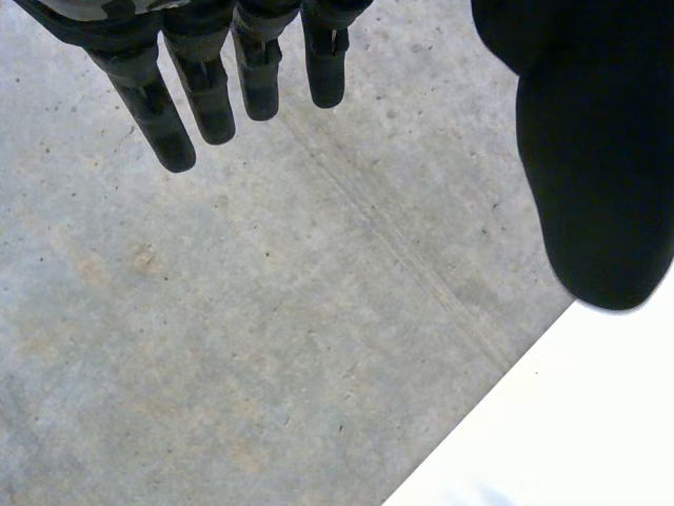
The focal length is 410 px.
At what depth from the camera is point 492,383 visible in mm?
530

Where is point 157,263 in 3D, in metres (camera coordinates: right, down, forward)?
(-0.215, 0.008, 0.490)

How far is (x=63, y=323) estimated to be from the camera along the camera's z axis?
46.8 centimetres

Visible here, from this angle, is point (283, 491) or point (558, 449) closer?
point (558, 449)

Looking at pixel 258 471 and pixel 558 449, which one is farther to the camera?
pixel 258 471

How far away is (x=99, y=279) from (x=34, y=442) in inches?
7.41

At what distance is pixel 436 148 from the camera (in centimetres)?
55.6

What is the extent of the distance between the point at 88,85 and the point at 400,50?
15.84 inches

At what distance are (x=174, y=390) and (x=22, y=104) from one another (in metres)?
0.383

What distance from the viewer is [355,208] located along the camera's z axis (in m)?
0.532

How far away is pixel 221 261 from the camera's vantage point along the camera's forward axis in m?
0.500

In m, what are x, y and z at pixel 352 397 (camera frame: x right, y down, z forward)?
(0.017, 0.173, 0.504)

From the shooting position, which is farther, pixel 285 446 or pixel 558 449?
pixel 285 446

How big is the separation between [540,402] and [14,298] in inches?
23.20

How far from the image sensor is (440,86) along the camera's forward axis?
0.567 meters

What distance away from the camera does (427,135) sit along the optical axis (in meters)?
0.556

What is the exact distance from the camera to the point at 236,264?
503 mm

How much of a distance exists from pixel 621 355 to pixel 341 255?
31.3 cm

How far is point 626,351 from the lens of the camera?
15.63 inches

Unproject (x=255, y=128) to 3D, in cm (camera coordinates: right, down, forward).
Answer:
(-10.5, -16.3, 52.4)

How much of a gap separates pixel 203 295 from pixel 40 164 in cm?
24.5
